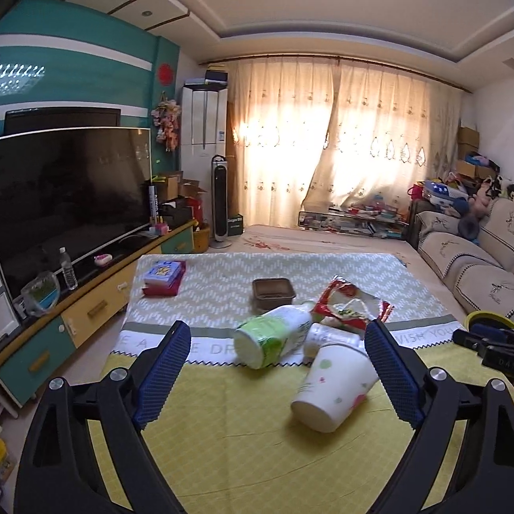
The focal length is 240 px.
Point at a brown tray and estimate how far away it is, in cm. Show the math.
Position in the image: (274, 292)
Edges: (252, 296), (295, 294)
Apparent size = sqrt((295 - 252)^2 + (296 - 294)^2) = 43 px
Real size: about 7.3 cm
Depth = focal length * real size / apparent size = 240 * 7.3 / 43 = 40.7 cm
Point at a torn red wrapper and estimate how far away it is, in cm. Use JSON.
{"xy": [344, 304], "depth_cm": 33.0}
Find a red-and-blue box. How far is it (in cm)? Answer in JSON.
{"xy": [164, 276], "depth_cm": 42.9}
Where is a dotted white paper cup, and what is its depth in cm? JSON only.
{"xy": [332, 388], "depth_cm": 19.5}
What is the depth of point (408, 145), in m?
2.38
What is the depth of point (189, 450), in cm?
17.3
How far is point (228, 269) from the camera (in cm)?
50.9
